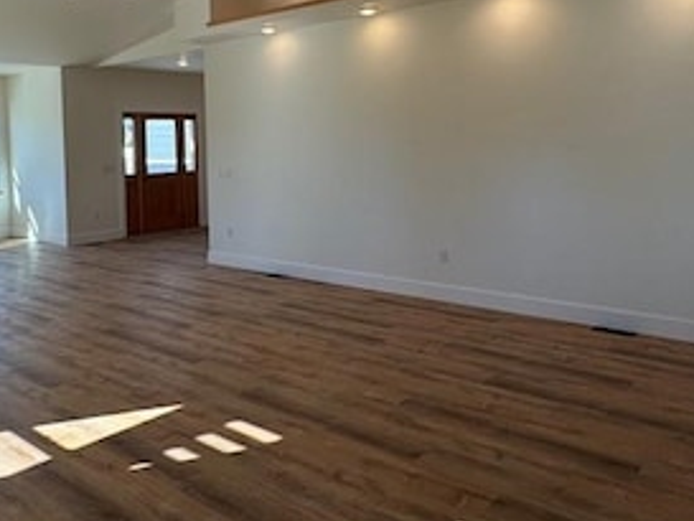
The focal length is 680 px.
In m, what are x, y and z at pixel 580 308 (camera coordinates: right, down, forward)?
(1.76, 0.33, 5.63)

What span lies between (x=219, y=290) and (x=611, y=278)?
11.6 ft

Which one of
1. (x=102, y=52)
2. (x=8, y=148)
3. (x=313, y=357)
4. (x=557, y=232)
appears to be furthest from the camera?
(x=8, y=148)

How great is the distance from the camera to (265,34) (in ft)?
23.5

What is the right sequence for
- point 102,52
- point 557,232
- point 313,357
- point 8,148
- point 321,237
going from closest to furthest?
1. point 313,357
2. point 557,232
3. point 321,237
4. point 102,52
5. point 8,148

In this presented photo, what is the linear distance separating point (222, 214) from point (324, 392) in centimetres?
448

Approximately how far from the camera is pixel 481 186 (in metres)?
5.98

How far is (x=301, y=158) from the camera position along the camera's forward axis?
718 centimetres

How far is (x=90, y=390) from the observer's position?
408cm

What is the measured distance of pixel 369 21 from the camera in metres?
6.39

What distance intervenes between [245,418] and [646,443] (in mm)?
1938

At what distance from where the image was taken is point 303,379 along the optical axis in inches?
169

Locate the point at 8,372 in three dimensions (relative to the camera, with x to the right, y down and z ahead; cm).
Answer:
(-224, 72, 436)

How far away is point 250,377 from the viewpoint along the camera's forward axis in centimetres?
433

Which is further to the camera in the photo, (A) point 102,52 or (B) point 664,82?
(A) point 102,52

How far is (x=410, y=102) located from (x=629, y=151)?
6.22 feet

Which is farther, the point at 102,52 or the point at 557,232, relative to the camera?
the point at 102,52

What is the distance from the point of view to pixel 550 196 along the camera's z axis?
18.5ft

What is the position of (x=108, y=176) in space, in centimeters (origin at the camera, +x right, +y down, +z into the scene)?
(-378, -134, 1025)

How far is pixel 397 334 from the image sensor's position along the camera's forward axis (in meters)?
5.32

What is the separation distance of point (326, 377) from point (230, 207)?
163 inches

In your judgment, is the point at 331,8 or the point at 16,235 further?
the point at 16,235

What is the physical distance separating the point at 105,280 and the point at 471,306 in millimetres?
3907
